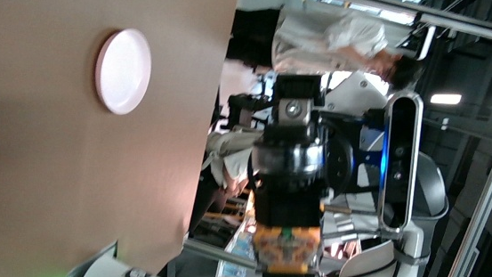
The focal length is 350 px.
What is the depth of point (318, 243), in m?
0.310
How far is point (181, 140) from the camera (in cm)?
122.3
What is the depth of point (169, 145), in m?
1.139
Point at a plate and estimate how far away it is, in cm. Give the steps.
Position in the image: (124, 61)
Edges: (123, 30), (123, 114)
Apparent span = 114 − 30 = 84 px
Physical span ≈ 18.5 cm
Depth = focal length × physical span / apparent span = 350 × 18.5 / 84 = 77.1 cm
